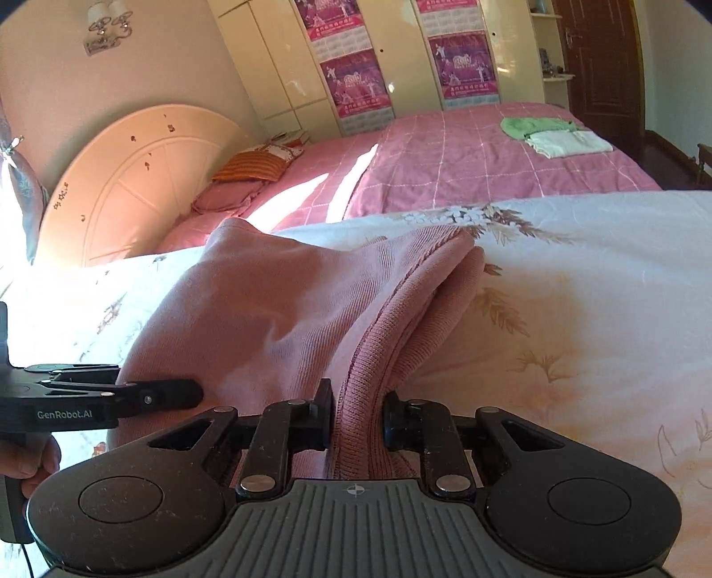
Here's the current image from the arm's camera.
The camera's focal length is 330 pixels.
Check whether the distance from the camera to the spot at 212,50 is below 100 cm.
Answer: nope
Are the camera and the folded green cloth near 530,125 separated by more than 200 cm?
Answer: nope
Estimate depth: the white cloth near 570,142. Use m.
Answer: The camera is 0.842 m from the white cloth near 570,142.
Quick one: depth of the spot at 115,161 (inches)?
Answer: 41.3 in or so.
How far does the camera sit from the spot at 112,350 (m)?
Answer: 0.350 m, roughly.
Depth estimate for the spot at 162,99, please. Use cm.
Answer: I'd say 130.7 cm.
